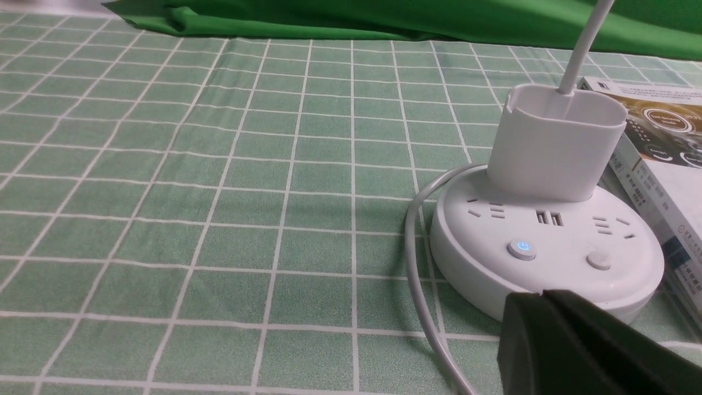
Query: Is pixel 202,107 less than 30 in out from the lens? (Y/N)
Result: Y
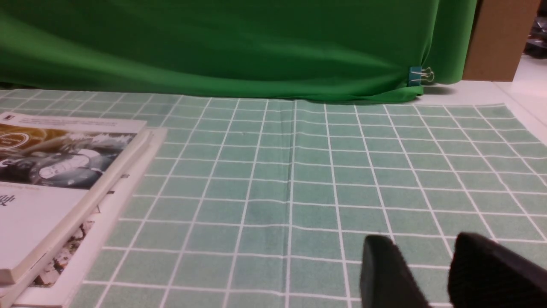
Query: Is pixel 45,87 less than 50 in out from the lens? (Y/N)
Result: Y
